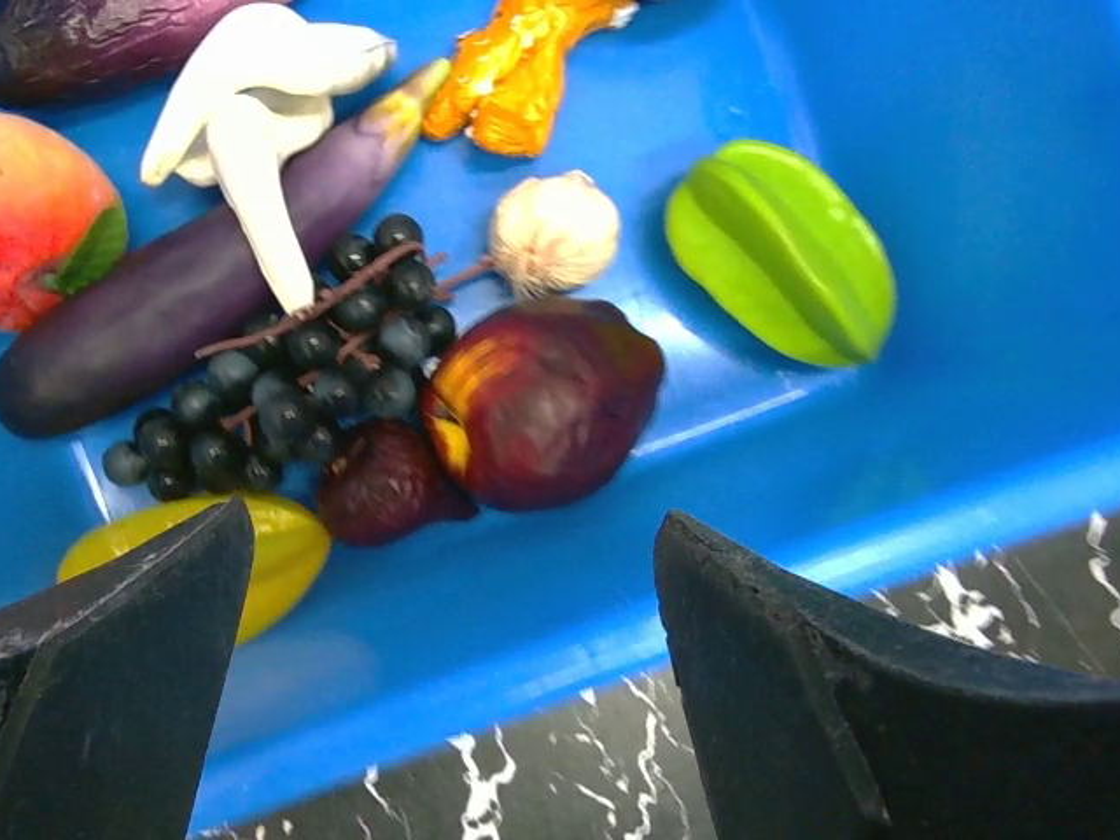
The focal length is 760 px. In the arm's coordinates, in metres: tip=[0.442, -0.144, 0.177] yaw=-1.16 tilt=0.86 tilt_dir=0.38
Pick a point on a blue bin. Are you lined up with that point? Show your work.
Blue bin: pixel (1000, 118)
Spot straight below the gripper: (447, 476)
Gap right in the picture ≈ 0.168 m
Gap up in the picture ≈ 0.110 m
Picture right, in the arm's axes = (cos(yaw), sin(yaw)) = (cos(-1.16), sin(-1.16)) = (0.399, -0.917)
Picture up, in the arm's axes = (-sin(yaw), cos(yaw)) = (0.917, 0.399)
Move = gap right · picture right + gap up · picture up = 0.168 · (0.399, -0.917) + 0.110 · (0.917, 0.399) = (0.168, -0.110) m
Goal = tip + move = (0.442, -0.144) + (0.168, -0.110) = (0.610, -0.254) m
Length of the move = √(0.168² + (-0.110)²) = 0.201 m
Lined up (within 0.02 m)? 0.201 ≥ 0.02, so no
